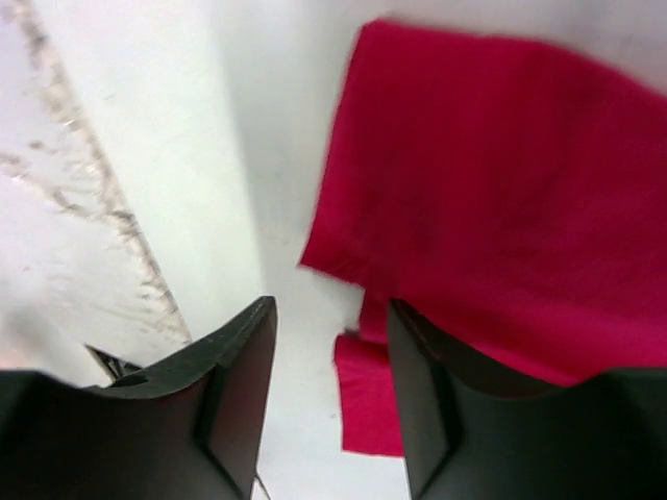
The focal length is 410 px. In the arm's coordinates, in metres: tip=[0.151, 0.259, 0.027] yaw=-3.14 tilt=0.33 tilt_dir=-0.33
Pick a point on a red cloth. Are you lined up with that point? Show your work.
Red cloth: at (494, 193)
Going straight down, the gripper lands at: (347, 265)
Error right in the picture ≈ 0.044 m
Error up in the picture ≈ 0.052 m
Picture right, in the arm's axes = (cos(yaw), sin(yaw)) = (cos(-3.14), sin(-3.14)) = (-1.000, -0.002)
Picture up, in the arm's axes = (-sin(yaw), cos(yaw)) = (0.002, -1.000)
Move = error right * picture right + error up * picture up = 0.044 * (-1.000, -0.002) + 0.052 * (0.002, -1.000) = (-0.044, -0.052) m
Goal = tip + move = (0.151, 0.259) + (-0.044, -0.052) = (0.107, 0.207) m
Length of the move = sqrt((-0.044)^2 + (-0.052)^2) = 0.068 m
Lined up (within 0.02 m)? 0.068 >= 0.02, so no
